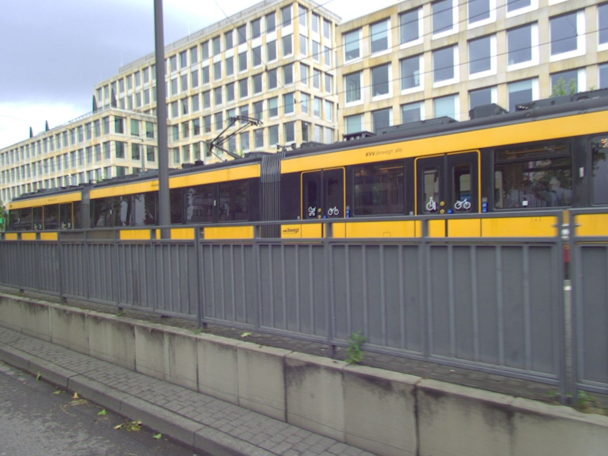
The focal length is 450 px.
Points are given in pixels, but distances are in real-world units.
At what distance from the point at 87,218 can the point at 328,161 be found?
14346 millimetres

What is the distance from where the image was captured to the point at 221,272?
149 inches

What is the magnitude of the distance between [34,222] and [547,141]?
2588 cm

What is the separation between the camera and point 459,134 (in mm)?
10438

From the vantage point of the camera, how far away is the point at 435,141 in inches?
425

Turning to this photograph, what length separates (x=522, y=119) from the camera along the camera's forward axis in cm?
979

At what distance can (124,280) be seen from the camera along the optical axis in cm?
474

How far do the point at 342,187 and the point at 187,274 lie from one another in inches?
443

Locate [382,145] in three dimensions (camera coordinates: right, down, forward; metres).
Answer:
(1.98, -2.03, 11.65)

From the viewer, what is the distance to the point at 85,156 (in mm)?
71783

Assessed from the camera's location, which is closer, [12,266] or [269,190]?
[12,266]

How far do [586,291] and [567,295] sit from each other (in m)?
0.09

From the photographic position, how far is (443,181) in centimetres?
1283

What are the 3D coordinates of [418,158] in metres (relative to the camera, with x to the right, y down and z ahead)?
(2.74, -1.63, 11.10)

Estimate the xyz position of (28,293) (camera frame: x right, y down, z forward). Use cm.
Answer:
(-415, 96, 662)

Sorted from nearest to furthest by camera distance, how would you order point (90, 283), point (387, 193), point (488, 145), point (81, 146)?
point (90, 283), point (488, 145), point (387, 193), point (81, 146)

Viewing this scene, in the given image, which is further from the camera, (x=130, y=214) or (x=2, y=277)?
(x=130, y=214)

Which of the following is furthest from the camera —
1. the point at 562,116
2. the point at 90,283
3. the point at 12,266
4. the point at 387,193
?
the point at 387,193

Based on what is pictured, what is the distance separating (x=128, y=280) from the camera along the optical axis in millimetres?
4714

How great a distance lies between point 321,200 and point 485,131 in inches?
250

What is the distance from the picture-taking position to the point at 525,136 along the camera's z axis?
9.63 meters

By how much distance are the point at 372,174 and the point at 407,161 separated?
2.88 m
